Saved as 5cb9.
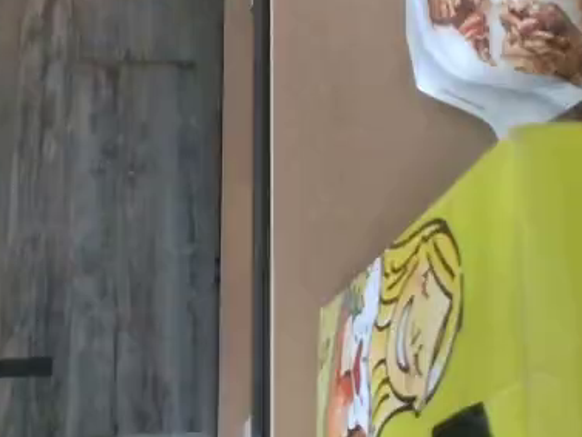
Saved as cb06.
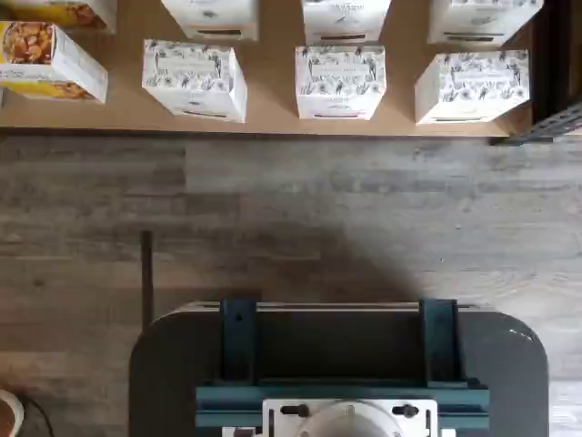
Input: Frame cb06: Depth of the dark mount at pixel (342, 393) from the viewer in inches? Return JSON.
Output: {"value_in": 22.8}
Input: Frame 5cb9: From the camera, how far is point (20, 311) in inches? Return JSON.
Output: {"value_in": 39.1}
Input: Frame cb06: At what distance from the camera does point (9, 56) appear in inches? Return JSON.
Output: {"value_in": 29.3}
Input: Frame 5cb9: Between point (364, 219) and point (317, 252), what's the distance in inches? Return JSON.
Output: {"value_in": 0.7}
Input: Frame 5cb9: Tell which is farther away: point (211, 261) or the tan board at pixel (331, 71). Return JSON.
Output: {"value": "point (211, 261)"}
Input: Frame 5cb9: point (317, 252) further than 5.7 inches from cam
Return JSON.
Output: {"value": true}
